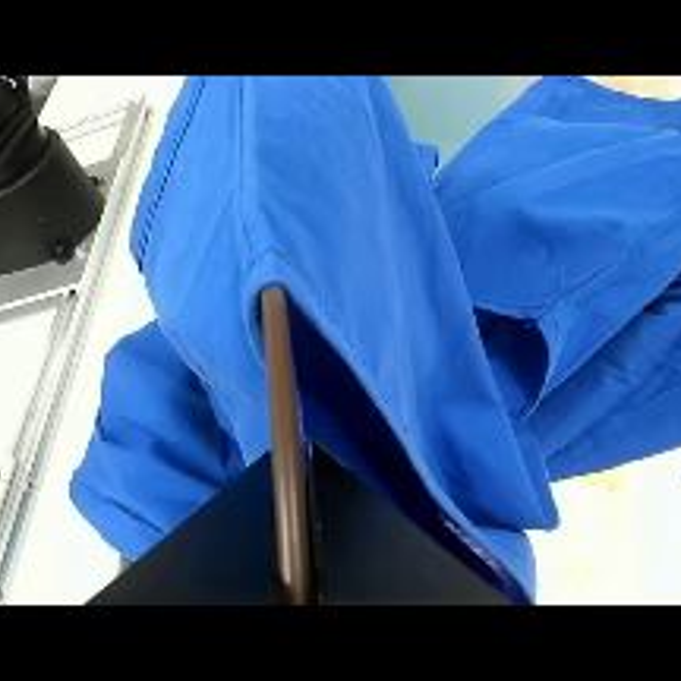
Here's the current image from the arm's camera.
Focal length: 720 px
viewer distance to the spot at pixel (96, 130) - 32.5 in
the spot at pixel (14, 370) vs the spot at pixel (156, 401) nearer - the spot at pixel (156, 401)
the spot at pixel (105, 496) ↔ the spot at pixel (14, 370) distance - 8.1 in
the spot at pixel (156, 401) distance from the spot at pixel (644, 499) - 10.1 in
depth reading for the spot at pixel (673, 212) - 13.0 in
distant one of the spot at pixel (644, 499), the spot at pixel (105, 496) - the spot at pixel (105, 496)
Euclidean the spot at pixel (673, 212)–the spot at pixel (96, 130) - 26.6 in
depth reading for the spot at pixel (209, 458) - 15.4 in
